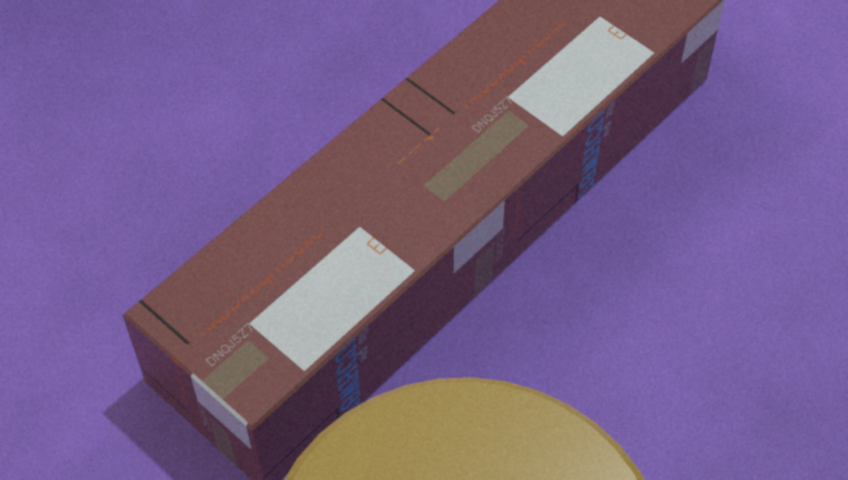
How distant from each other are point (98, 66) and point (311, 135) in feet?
0.241

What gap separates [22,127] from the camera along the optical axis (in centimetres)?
47.7

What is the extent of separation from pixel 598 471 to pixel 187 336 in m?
0.138

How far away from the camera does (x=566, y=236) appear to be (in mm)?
453

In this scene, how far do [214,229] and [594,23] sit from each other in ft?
0.411

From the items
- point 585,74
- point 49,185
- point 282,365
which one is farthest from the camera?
point 49,185

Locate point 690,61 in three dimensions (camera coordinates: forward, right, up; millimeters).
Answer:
(462, 79, 53)

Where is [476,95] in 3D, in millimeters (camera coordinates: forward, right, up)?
(433, 15, 40)

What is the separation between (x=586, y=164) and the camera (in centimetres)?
44.7

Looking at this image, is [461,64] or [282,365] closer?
[282,365]

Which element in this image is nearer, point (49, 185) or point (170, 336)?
point (170, 336)

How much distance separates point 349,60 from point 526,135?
87 mm

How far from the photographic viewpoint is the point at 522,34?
445mm

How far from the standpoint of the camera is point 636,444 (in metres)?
0.417

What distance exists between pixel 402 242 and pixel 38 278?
113mm

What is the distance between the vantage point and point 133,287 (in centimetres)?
44.5

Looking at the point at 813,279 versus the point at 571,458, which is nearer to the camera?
the point at 571,458

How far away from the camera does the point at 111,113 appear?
18.87 inches

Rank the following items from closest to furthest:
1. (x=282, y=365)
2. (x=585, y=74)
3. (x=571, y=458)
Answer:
(x=571, y=458)
(x=282, y=365)
(x=585, y=74)

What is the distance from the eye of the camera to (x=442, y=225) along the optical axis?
41.0 cm

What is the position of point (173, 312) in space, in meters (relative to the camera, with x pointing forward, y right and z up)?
(0.396, -0.064, -0.018)

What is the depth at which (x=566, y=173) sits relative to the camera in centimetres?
43.9
